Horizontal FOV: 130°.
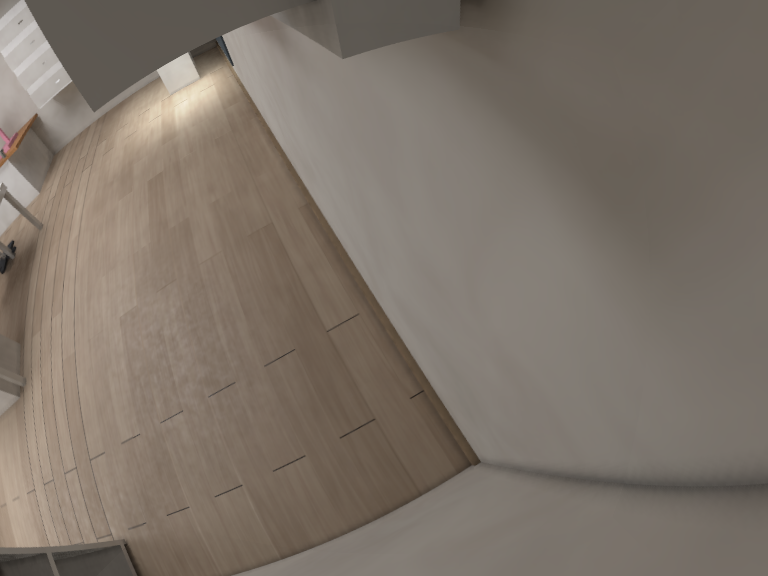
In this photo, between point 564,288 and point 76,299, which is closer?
point 564,288

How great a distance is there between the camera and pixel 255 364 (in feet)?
5.156

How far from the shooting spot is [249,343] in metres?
1.625

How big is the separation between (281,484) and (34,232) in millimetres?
4221

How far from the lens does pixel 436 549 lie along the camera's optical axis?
50.0 centimetres

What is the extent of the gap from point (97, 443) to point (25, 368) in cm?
137.1

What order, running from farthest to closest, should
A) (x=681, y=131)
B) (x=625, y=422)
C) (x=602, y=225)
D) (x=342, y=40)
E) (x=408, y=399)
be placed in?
(x=408, y=399) > (x=625, y=422) > (x=602, y=225) > (x=342, y=40) > (x=681, y=131)

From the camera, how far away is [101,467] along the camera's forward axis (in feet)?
4.354

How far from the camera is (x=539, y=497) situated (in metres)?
0.461

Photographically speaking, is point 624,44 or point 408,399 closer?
point 624,44

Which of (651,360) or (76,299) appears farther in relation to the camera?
(76,299)

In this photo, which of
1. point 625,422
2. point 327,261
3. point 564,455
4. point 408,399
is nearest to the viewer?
point 625,422

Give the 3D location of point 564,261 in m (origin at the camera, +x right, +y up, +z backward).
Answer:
(0.157, 0.023, -0.266)

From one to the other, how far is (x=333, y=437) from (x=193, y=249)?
4.842ft

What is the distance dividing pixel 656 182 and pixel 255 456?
166.4cm

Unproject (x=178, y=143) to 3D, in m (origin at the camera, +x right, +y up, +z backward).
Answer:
(-1.942, 1.365, -2.589)

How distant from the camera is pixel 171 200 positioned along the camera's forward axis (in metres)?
2.212

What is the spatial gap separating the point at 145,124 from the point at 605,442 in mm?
4562

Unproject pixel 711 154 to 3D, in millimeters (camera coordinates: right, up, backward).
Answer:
(162, 66, -102)

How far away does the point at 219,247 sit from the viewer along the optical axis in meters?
1.932

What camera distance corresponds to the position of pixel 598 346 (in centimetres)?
26.9

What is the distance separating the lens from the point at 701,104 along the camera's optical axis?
0.305 feet

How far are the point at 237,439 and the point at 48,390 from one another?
6.038 ft
